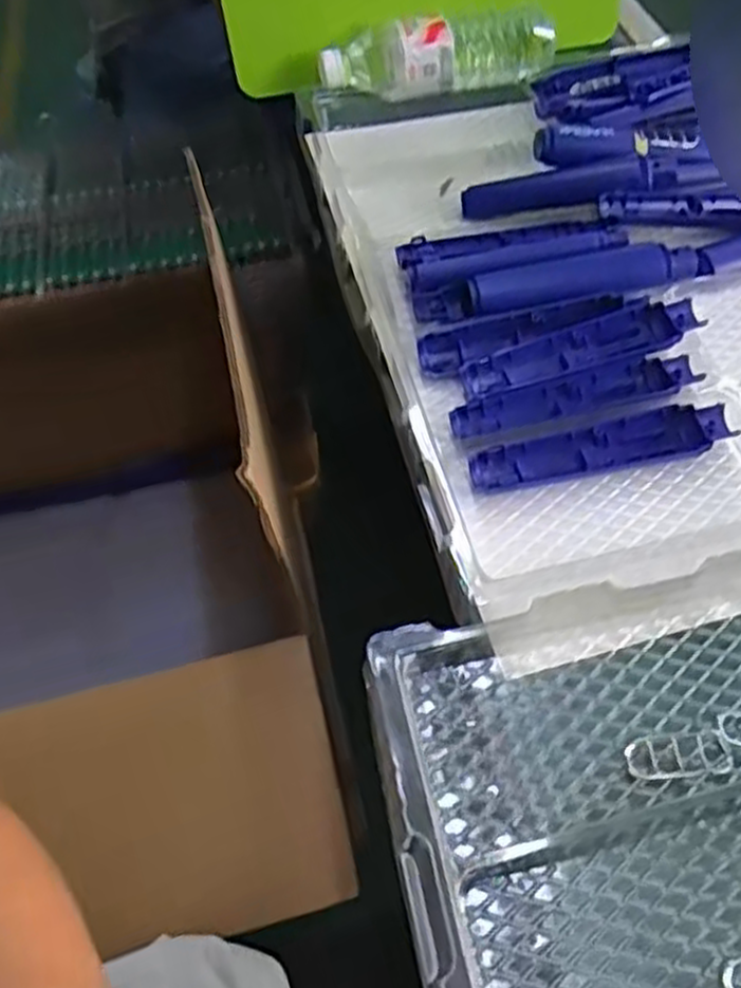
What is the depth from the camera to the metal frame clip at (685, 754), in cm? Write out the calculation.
Edge pixels: (625, 763), (729, 752)
Actual span parallel to the image plane ~ 5.2 cm
Span in pixels = sqrt((729 - 625)**2 + (763 - 752)**2) = 105 px
Focal length ~ 830 px
Distance from the camera = focal length * actual span / span in pixels = 830 * 5.2 / 105 = 41.1 cm
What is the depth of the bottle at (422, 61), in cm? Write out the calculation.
Edge pixels: (318, 73), (556, 37)
Actual span parallel to the image plane ~ 23.0 cm
Span in pixels = sqrt((556 - 318)**2 + (73 - 37)**2) = 241 px
Distance from the camera = focal length * actual span / span in pixels = 830 * 23.0 / 241 = 79.2 cm
